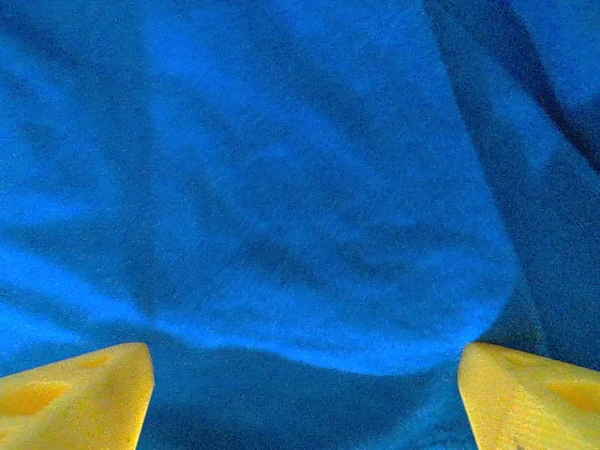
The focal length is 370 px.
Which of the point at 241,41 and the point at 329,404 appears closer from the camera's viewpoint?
the point at 241,41

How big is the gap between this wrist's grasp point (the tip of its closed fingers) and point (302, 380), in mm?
11

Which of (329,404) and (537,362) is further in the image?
(329,404)

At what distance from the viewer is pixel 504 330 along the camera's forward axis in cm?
8.7

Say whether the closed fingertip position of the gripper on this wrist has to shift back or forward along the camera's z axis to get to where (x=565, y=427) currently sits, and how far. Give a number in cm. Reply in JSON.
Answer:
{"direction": "back", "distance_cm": 3.6}

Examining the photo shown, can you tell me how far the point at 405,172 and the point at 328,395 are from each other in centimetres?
6.6

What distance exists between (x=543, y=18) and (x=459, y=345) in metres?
0.071

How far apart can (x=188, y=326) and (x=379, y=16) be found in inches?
3.28

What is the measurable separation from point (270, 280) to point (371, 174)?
3.4 centimetres

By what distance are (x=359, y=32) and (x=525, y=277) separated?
0.208 feet

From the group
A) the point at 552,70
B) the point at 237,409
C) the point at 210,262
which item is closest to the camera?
the point at 552,70

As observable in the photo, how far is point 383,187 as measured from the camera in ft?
0.262

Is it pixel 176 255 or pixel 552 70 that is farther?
pixel 176 255

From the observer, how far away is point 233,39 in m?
0.071

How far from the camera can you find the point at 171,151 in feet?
0.260

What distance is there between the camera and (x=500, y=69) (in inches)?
2.69

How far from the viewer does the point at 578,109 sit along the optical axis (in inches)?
2.68

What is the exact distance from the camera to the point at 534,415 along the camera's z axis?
2.56 inches

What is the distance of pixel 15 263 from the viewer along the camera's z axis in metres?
0.095

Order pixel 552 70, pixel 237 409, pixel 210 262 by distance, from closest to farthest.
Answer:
pixel 552 70
pixel 210 262
pixel 237 409

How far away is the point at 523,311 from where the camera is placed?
85mm

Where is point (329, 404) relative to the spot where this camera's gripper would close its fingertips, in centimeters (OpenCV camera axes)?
(0.7, 1.7, 1.0)

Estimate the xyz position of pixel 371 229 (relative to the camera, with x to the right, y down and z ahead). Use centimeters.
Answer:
(1.5, 0.2, 8.3)

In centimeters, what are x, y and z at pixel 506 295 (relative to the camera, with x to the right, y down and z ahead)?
(4.7, 1.7, 8.4)

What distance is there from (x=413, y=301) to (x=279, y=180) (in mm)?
42

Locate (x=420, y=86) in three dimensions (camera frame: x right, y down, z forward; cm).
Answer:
(2.3, -2.7, 7.2)

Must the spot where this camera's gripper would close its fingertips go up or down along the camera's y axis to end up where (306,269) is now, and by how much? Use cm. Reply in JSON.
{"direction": "up", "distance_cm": 2.4}
